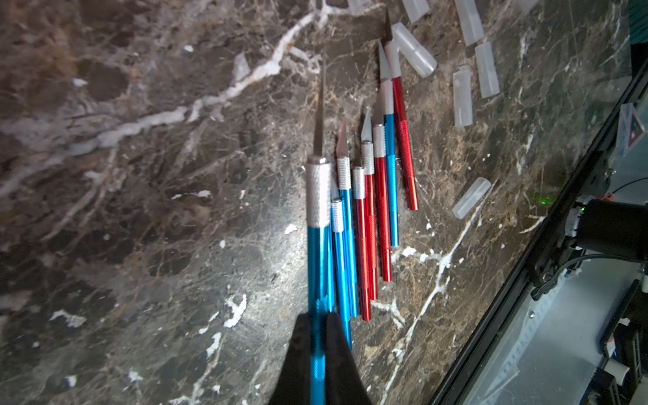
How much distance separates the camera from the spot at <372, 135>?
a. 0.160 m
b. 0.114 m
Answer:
a
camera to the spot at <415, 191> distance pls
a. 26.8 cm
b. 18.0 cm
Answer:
b
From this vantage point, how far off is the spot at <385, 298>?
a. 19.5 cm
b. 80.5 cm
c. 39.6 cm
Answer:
a
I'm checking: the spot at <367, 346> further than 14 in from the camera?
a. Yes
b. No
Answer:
b
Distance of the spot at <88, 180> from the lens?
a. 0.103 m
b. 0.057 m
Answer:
a
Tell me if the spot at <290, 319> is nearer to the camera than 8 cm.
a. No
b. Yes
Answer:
a
